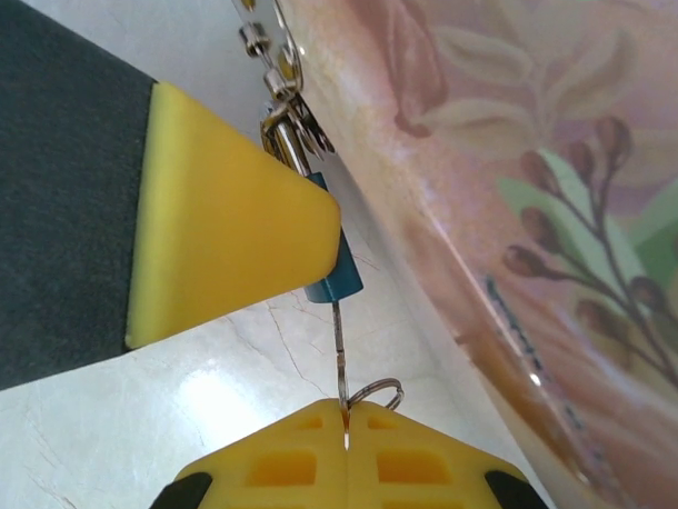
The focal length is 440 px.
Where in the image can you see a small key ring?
(369, 389)

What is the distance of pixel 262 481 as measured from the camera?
0.070 meters

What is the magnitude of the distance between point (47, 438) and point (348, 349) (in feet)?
0.488

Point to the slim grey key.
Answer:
(340, 353)

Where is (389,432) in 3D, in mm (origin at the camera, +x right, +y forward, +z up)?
(9, 74, -31)

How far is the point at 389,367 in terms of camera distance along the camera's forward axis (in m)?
0.158

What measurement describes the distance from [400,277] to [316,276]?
3.48 inches

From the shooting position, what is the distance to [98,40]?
0.786 ft

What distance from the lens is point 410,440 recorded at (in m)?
0.071

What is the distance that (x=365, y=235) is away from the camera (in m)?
0.171

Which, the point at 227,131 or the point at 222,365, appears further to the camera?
the point at 222,365

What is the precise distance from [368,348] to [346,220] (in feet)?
0.166

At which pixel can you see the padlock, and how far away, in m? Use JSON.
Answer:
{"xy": [338, 281], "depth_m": 0.083}

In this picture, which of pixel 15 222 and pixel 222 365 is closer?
pixel 15 222

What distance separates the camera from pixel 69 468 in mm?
190

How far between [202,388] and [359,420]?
0.118 meters

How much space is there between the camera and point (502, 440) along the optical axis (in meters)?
0.142

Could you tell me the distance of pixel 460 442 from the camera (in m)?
0.071

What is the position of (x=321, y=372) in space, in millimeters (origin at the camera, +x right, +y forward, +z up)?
(-7, 165, -45)

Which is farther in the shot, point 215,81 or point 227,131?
point 215,81
